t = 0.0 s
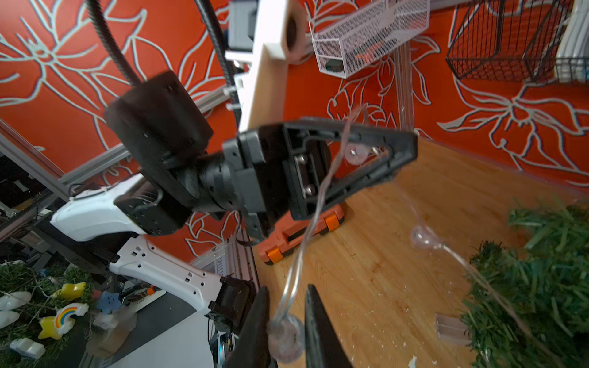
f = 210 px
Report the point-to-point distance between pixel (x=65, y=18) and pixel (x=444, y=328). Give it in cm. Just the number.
91.8
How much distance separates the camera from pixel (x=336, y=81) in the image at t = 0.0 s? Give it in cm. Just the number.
66.6
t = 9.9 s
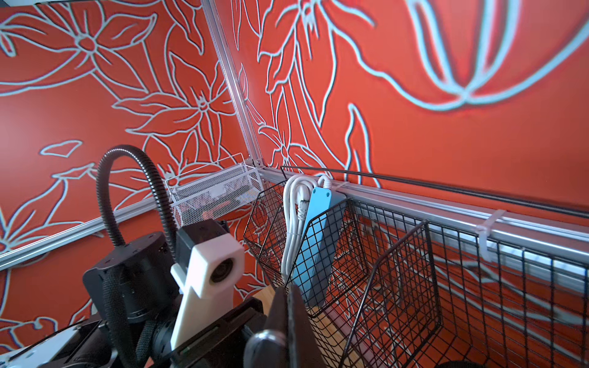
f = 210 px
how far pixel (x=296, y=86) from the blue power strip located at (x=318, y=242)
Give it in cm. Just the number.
26.8
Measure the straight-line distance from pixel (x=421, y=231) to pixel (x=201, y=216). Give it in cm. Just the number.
52.1
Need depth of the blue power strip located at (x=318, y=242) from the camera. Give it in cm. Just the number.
29.0
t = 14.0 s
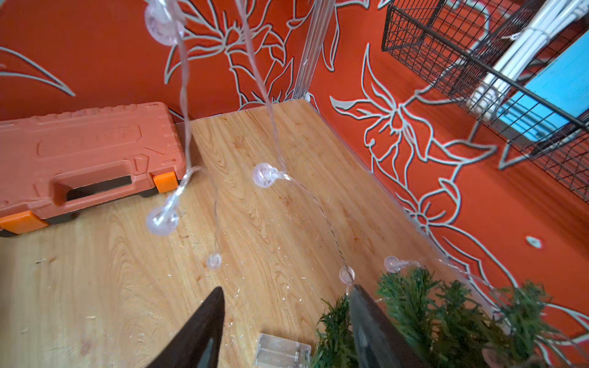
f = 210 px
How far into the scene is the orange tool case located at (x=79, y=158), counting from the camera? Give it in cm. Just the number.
33.7
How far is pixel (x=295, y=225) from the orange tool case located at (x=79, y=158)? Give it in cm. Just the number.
38.6
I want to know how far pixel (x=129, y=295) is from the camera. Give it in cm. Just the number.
30.0
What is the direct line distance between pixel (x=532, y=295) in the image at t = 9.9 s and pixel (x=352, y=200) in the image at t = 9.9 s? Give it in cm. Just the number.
18.5
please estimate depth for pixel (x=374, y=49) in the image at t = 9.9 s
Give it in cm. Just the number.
23.1
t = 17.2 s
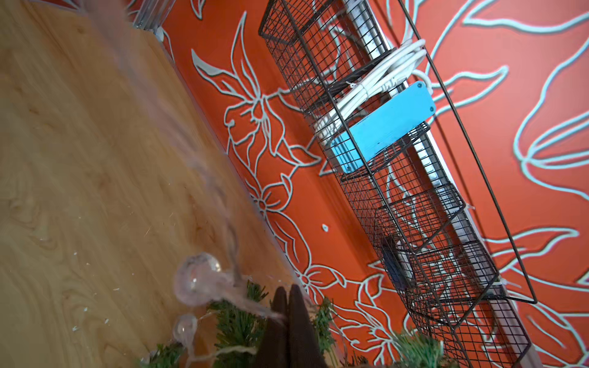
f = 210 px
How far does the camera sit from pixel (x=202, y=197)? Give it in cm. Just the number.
42.9
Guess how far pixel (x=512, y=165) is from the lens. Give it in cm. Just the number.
32.8
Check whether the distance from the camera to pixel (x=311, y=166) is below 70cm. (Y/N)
Y
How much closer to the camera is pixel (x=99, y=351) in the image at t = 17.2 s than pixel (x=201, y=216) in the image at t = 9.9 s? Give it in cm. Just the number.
32.5
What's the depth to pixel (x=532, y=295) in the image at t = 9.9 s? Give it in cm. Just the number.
18.2
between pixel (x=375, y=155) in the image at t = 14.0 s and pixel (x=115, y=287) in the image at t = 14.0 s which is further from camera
pixel (x=375, y=155) in the image at t = 14.0 s
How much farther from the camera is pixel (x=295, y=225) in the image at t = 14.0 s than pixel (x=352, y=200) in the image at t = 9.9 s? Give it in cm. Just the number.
11.7
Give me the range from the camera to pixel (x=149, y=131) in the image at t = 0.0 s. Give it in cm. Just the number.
15.0
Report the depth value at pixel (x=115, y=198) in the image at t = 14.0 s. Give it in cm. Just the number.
34.0
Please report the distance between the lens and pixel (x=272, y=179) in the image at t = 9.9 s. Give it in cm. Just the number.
63.7
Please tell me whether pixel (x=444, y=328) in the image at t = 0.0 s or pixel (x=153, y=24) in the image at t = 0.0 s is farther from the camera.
pixel (x=153, y=24) in the image at t = 0.0 s
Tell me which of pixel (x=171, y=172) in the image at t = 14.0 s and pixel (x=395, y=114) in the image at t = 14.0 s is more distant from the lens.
pixel (x=395, y=114) in the image at t = 14.0 s
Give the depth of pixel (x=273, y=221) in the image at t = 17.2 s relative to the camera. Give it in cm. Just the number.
57.1
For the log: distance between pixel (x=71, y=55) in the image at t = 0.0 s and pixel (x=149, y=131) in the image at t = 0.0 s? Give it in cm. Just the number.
52.2
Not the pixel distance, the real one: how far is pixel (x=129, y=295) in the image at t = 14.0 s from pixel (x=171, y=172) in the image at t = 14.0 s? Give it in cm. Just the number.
18.4
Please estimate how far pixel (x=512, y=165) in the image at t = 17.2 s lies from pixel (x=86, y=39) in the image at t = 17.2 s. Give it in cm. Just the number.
75.2
